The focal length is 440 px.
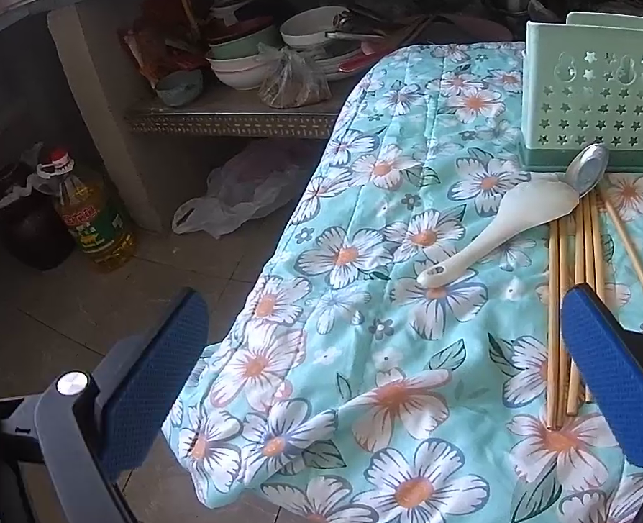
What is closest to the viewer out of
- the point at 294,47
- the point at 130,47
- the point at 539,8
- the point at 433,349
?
the point at 433,349

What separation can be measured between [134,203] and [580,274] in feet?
3.618

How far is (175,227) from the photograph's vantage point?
116.9 cm

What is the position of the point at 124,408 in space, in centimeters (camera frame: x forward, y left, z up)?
(8.0, 4.0, -3.1)

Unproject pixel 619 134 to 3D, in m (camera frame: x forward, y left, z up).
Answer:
(0.328, -0.274, 0.108)

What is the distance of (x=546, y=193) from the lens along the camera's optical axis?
33.8 cm

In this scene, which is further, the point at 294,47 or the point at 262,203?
the point at 262,203

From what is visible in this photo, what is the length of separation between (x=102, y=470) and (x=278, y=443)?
196mm

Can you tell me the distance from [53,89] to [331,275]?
1181 mm

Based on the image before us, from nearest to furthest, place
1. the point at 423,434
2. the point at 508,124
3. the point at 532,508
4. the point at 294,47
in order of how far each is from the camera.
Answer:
the point at 532,508
the point at 423,434
the point at 508,124
the point at 294,47

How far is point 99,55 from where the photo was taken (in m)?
0.826

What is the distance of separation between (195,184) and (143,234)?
0.694 ft

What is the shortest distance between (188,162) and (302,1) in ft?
1.794

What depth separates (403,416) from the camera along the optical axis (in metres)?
0.250

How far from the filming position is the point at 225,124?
85.8cm

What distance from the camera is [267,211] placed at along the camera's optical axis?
1.124 meters

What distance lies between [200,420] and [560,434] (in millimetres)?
221

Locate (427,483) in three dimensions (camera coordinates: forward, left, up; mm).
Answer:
(219, -53, -126)

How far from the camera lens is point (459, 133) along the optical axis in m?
0.421

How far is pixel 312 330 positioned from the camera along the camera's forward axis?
0.302 meters

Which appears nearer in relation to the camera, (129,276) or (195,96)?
(195,96)

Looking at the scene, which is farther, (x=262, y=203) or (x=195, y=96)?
(x=262, y=203)

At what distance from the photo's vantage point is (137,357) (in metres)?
0.089
